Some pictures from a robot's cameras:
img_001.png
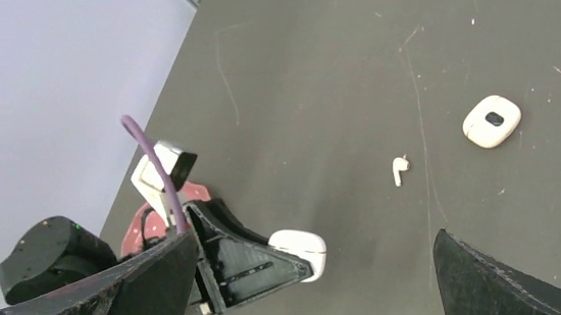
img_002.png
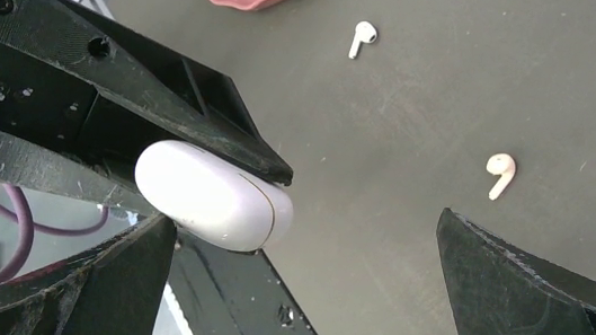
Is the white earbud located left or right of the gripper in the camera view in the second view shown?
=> right
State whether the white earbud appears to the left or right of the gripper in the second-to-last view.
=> right
